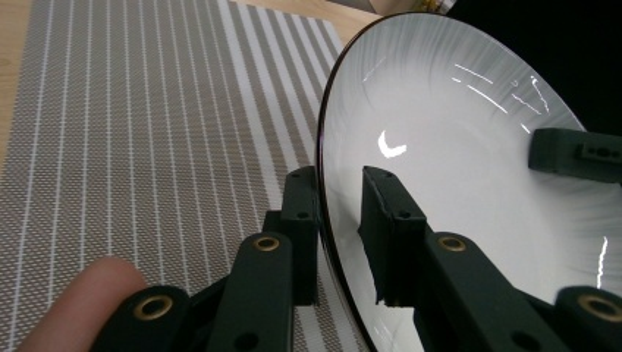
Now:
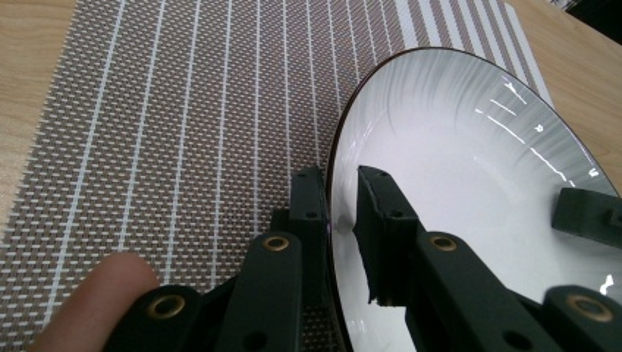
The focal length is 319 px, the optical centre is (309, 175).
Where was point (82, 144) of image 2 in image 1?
[33, 132]
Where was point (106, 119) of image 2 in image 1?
[43, 121]
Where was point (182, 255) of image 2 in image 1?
[91, 174]
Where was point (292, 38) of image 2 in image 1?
[150, 69]
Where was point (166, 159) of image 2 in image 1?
[78, 135]
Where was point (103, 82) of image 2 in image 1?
[39, 105]
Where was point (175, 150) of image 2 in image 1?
[82, 131]
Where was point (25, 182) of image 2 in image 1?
[7, 150]
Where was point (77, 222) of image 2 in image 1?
[35, 163]
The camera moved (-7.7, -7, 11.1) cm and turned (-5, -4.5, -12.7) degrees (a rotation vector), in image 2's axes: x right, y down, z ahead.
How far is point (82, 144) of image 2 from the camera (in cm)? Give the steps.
Same point in image 1: (33, 132)
Lens distortion: small
Without the rotation = (33, 132) rotated by (5, 4.5, 12.7) degrees = (86, 52)
Parallax in y = 52 - 144 = -92 px
Pixels from centre = 52 - 175 = -123 px
Depth = (focal length * move down - pixels from centre * move ahead) / parallax = (319 * (-7) - (-123) * 11.1) / (-92) = (-2233 - (-1365.3)) / (-92) = -867.7 / (-92) = 9.4 cm
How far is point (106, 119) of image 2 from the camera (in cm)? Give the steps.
Same point in image 1: (43, 121)
Lens distortion: small
Without the rotation = (43, 121) rotated by (5, 4.5, 12.7) degrees = (97, 43)
Parallax in y = 43 - 119 = -76 px
Pixels from centre = 43 - 175 = -132 px
Depth = (focal length * move down - pixels from centre * move ahead) / parallax = (319 * (-7) - (-132) * 11.1) / (-76) = (-2233 - (-1465.2)) / (-76) = -767.8 / (-76) = 10.1 cm
